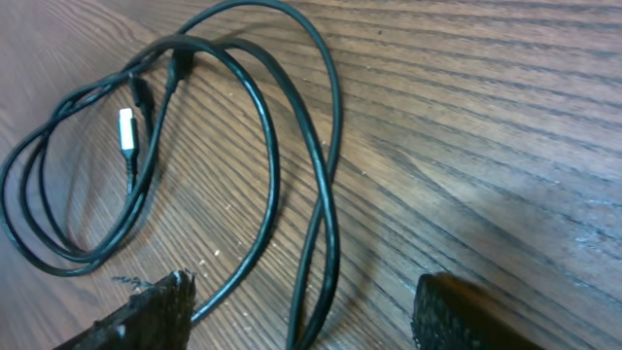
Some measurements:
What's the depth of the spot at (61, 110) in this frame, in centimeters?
25.4 centimeters
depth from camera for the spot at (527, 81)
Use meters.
0.107 meters
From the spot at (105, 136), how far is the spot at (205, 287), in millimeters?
158 millimeters
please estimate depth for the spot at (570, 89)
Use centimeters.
10.0 centimeters
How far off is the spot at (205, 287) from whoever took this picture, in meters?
0.152 meters
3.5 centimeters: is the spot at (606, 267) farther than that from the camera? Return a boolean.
true
